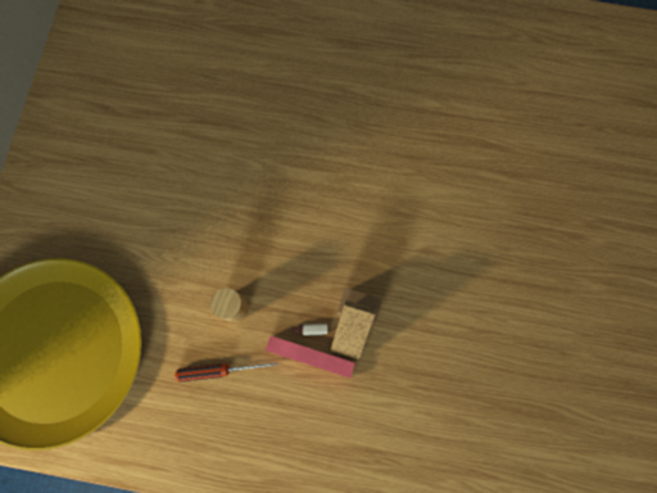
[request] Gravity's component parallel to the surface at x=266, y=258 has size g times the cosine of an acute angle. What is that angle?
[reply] 90°
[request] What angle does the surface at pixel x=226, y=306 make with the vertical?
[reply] 90°
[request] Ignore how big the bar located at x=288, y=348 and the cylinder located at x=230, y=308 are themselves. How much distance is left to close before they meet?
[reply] 5 centimetres
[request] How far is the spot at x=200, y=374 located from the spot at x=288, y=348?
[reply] 13 centimetres
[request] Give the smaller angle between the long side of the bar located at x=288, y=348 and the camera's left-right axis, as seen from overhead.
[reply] 18°
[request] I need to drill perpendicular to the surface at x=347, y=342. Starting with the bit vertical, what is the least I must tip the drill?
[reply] 48°
